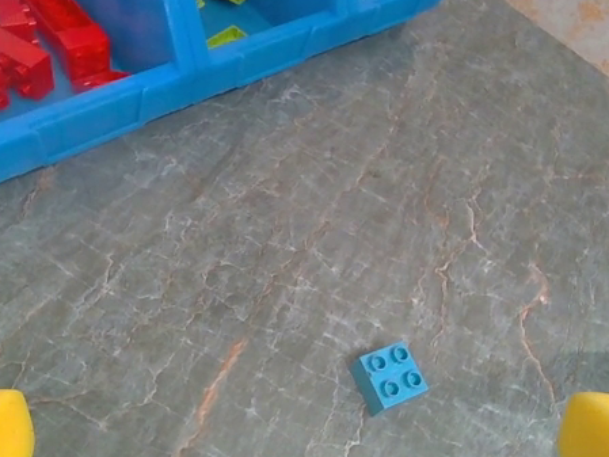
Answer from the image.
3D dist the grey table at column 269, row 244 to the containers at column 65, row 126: 14.7 cm.
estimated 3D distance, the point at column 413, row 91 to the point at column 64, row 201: 31.9 cm.
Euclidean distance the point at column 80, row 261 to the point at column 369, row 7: 31.4 cm.
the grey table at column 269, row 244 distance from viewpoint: 36.1 cm.
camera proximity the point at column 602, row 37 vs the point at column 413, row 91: The point at column 413, row 91.
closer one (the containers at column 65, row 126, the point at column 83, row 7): The containers at column 65, row 126.
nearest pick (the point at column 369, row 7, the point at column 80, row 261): The point at column 80, row 261.
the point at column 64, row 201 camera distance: 33.7 cm.
